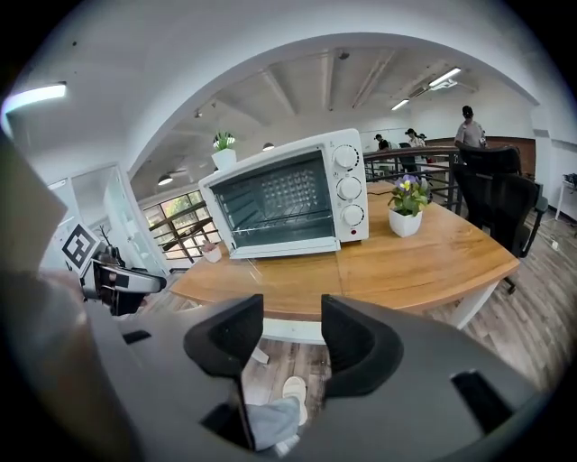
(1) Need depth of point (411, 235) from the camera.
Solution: I'd say 11.6 in.
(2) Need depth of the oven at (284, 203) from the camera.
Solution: I'd say 22.7 in.
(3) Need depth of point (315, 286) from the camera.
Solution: I'd say 10.1 in.
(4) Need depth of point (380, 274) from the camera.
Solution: I'd say 9.1 in.
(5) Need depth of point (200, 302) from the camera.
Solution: I'd say 11.7 in.
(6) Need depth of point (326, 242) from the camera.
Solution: I'd say 13.3 in.
